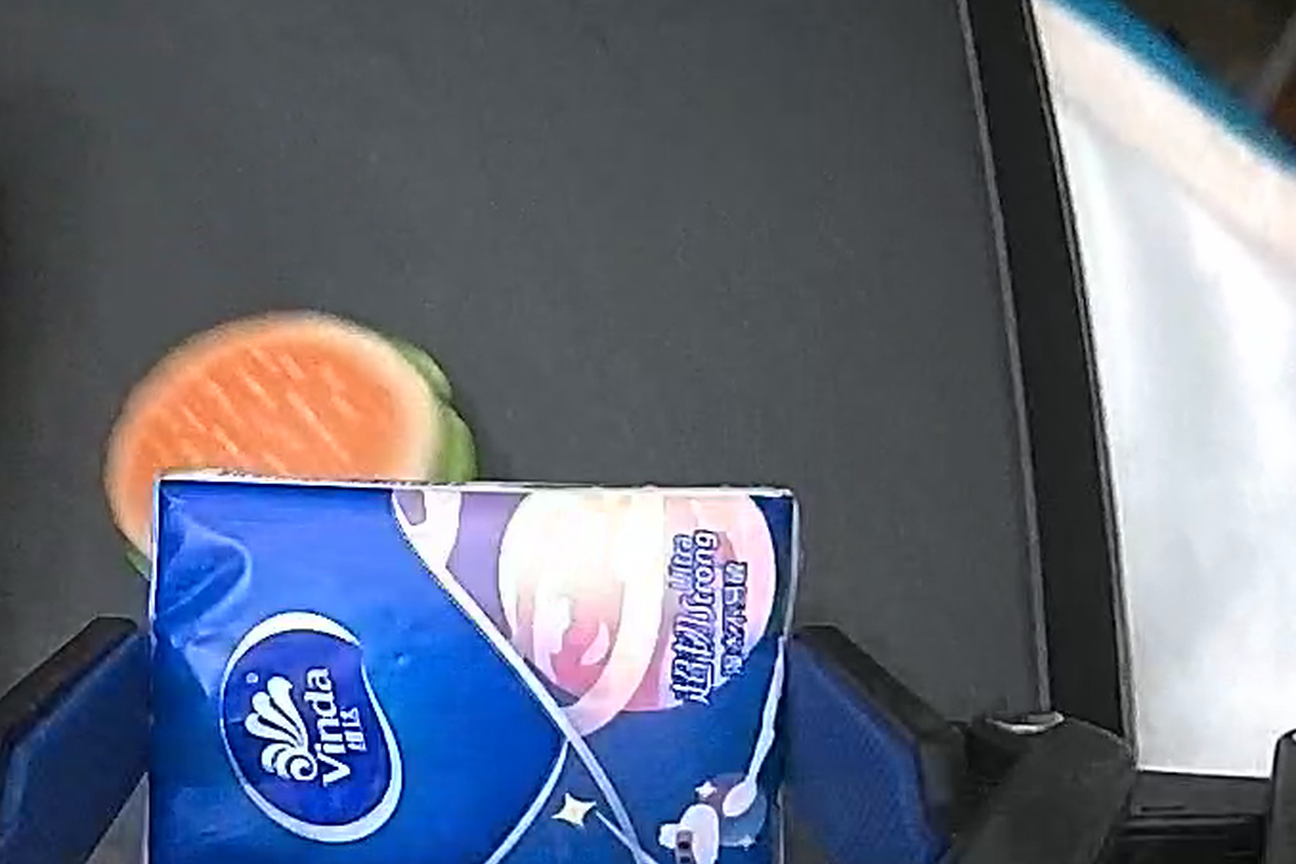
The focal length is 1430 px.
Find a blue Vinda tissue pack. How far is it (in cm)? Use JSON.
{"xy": [473, 704], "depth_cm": 12.9}
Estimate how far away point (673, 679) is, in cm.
12.8
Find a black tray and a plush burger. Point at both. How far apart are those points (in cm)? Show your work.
Black tray: at (431, 41), depth: about 30.0 cm
Plush burger: at (287, 413), depth: about 23.6 cm
Offset in the image plane: about 7.8 cm
Depth offset = 30.0 - 23.6 = 6.4 cm
Distance = sqrt(offset in the image plane^2 + depth offset^2) = sqrt(7.8^2 + 6.4^2) = 10.1 cm
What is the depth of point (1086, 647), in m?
0.219
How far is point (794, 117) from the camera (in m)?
0.283
